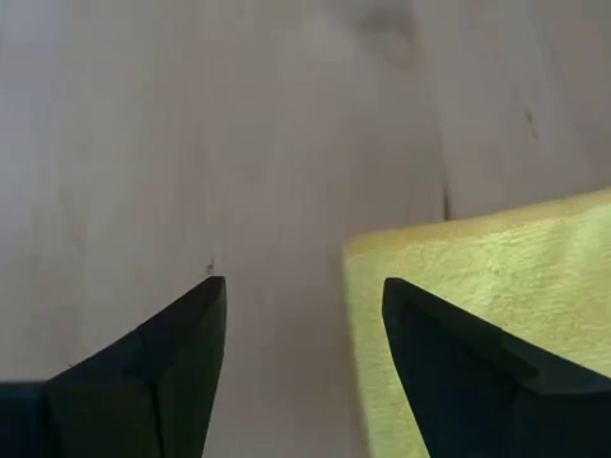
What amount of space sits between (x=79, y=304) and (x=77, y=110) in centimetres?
8.6

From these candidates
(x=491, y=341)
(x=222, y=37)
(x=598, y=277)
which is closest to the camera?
(x=491, y=341)

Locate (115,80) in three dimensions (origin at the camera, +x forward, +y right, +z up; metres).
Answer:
(0.177, -0.085, 0.066)

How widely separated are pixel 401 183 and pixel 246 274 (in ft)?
0.226

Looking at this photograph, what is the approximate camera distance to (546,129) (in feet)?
0.549

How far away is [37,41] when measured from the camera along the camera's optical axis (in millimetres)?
184

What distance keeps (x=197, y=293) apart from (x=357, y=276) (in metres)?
0.072

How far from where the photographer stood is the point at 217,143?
0.552 feet

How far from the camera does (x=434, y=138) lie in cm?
16.7

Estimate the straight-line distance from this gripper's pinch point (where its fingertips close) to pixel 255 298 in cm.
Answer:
4.7

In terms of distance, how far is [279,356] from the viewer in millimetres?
146

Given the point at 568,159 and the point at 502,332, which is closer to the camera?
the point at 502,332

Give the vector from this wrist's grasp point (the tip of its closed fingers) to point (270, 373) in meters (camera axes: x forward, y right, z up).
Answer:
(0.035, -0.014, -0.033)

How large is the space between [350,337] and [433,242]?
0.147 ft

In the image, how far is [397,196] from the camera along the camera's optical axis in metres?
0.161

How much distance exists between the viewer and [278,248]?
0.513 ft

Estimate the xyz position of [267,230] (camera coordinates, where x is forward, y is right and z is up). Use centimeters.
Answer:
(15.8, -1.5, -0.1)

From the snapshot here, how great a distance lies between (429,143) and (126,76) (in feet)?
0.438

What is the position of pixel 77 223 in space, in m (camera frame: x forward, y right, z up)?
(0.160, -0.093, 0.002)

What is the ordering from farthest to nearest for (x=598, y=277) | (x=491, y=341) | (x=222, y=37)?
1. (x=222, y=37)
2. (x=598, y=277)
3. (x=491, y=341)

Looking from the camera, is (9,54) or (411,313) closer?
(411,313)

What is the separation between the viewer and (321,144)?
0.167 meters

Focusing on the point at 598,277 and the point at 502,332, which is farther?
the point at 598,277

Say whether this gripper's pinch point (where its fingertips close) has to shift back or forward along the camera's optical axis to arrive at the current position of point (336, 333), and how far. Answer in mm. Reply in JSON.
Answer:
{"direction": "forward", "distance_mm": 39}

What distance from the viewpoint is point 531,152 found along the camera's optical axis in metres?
0.165

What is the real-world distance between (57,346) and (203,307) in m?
0.102

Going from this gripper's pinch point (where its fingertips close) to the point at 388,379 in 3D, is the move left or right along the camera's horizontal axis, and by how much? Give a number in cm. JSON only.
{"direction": "right", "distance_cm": 2.6}
